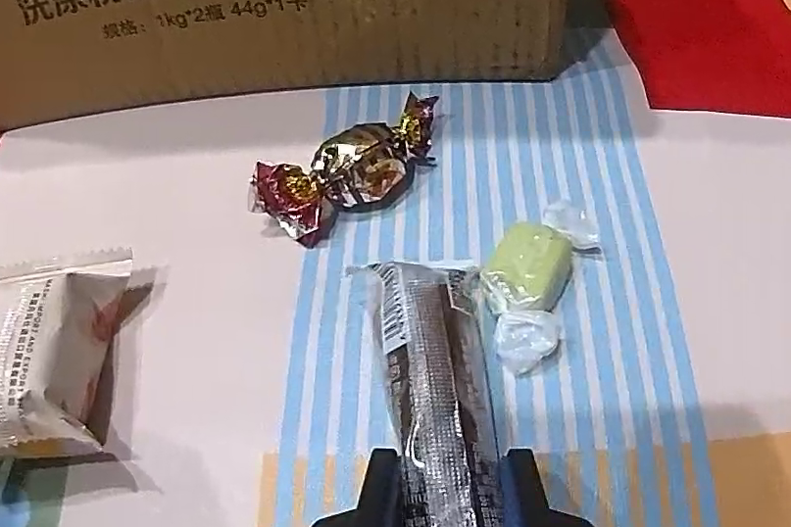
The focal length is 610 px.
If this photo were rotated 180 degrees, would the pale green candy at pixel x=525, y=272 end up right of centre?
no

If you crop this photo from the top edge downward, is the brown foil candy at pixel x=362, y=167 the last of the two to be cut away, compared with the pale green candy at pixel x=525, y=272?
no

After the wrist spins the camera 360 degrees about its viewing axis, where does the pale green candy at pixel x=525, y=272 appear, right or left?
right

